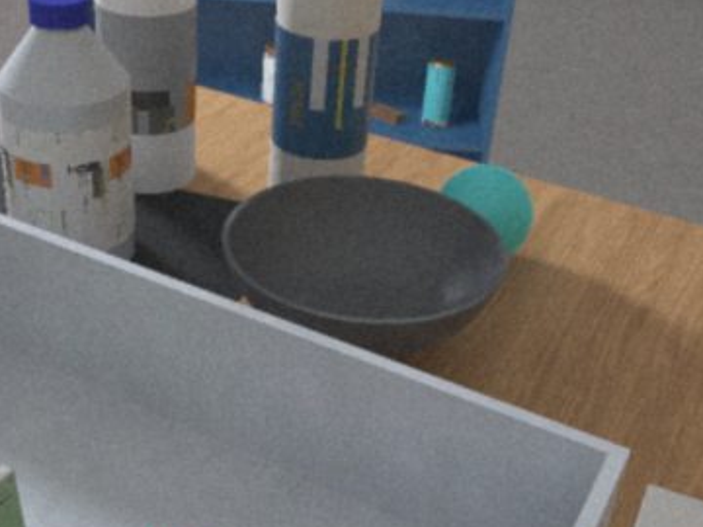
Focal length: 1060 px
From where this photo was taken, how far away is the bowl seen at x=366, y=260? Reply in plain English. The depth is 59.8 cm.
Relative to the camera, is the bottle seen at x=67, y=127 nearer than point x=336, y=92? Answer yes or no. Yes
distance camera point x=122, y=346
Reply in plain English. 47.3 cm or so.
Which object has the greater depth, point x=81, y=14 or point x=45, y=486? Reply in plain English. Point x=81, y=14 is farther.
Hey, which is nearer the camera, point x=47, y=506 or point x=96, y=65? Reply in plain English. The closer one is point x=47, y=506.
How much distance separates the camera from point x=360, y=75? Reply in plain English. 61.3 cm.
